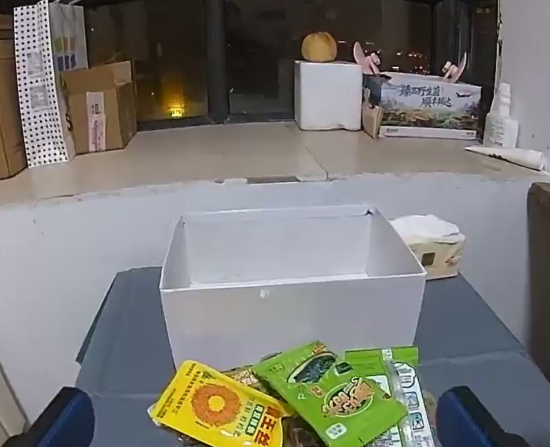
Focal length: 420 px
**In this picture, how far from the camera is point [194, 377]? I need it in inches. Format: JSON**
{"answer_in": 15.5}

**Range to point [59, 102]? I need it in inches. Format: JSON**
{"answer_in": 33.6}

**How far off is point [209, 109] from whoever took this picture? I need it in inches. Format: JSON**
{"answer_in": 47.1}

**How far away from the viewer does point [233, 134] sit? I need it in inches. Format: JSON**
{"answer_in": 41.5}

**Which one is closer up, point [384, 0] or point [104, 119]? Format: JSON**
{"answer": "point [104, 119]"}

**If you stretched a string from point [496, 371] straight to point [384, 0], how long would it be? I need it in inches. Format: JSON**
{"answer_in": 44.3}

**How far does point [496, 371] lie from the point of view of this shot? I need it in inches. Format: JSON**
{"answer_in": 17.4}

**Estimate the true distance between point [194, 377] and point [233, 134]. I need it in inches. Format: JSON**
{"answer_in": 30.1}

